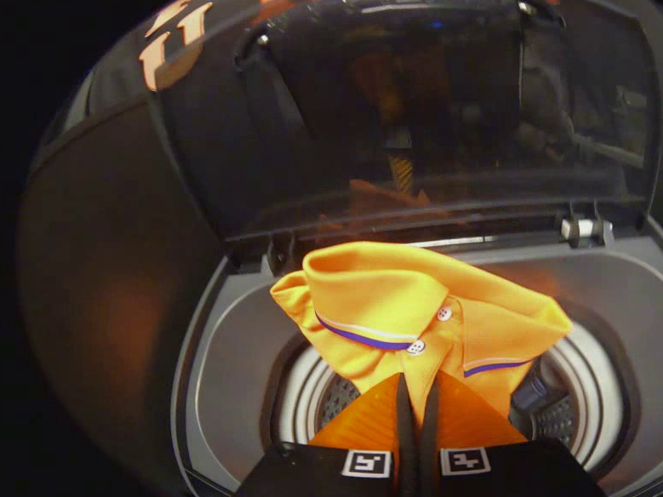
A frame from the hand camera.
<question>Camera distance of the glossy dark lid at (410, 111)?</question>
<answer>About 184 millimeters.</answer>
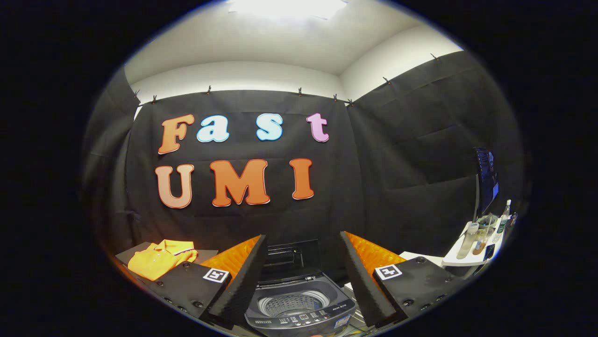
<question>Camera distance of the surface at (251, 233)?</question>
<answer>About 900 millimeters.</answer>
